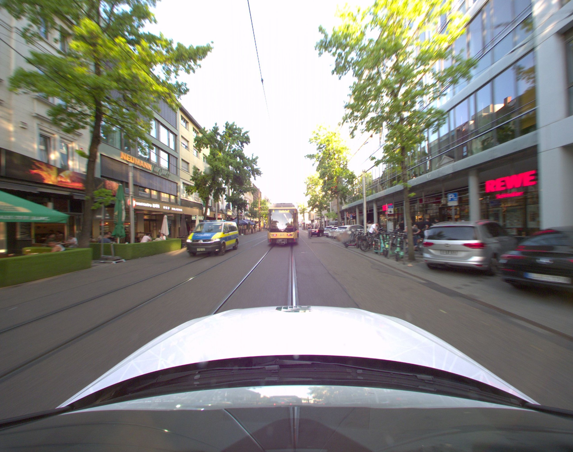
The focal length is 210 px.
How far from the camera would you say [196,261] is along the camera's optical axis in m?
10.1

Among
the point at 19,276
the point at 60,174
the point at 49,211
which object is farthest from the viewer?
the point at 60,174

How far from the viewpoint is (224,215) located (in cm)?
3670

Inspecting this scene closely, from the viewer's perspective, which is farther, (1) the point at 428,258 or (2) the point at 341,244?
(2) the point at 341,244

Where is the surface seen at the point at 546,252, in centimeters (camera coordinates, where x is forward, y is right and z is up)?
(418, 499, -54)

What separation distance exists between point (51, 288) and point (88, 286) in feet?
3.30

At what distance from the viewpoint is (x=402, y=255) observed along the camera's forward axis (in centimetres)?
1019

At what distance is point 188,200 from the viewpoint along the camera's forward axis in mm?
29339

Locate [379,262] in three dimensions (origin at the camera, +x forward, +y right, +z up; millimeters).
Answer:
(9187, 3817, -1620)

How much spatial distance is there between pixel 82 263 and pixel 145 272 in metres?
3.33

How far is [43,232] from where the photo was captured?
47.7 ft

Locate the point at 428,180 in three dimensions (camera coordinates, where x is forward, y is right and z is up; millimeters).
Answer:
(13607, 8751, 2788)

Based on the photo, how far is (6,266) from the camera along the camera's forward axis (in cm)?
635

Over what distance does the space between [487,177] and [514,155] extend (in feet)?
14.2

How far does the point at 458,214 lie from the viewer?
16067 mm

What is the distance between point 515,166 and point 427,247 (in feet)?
24.1

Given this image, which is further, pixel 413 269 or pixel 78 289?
pixel 413 269

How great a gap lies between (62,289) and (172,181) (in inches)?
845

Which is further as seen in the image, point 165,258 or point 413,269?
point 165,258

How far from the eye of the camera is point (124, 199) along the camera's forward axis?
12.8 metres

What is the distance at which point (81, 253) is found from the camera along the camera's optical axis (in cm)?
864

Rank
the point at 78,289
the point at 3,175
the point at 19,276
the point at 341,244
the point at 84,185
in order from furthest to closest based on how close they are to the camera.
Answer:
1. the point at 341,244
2. the point at 84,185
3. the point at 3,175
4. the point at 19,276
5. the point at 78,289

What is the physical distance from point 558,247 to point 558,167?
16.4 feet
